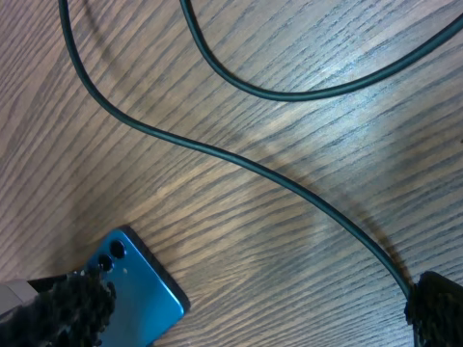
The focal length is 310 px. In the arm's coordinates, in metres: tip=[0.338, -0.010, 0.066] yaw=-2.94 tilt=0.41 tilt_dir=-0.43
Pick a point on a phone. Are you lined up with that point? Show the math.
Phone: pixel (151, 303)
Spot straight below the gripper: (314, 212)
Error right in the image: about -0.106 m
Error up in the image: about -0.075 m
Image right, in the arm's axes = (cos(yaw), sin(yaw)) = (cos(-2.94), sin(-2.94)) = (-0.980, -0.200)
Image up, in the arm's axes = (-sin(yaw), cos(yaw)) = (0.200, -0.980)
Move = error right * image right + error up * image up = -0.106 * (-0.980, -0.200) + (-0.075) * (0.200, -0.980) = (0.089, 0.095) m
Goal = tip + move = (0.338, -0.010) + (0.089, 0.095) = (0.427, 0.085) m
Distance to move = sqrt(0.089^2 + 0.095^2) = 0.130 m
Lined up (within 0.02 m)? 0.130 >= 0.02, so no
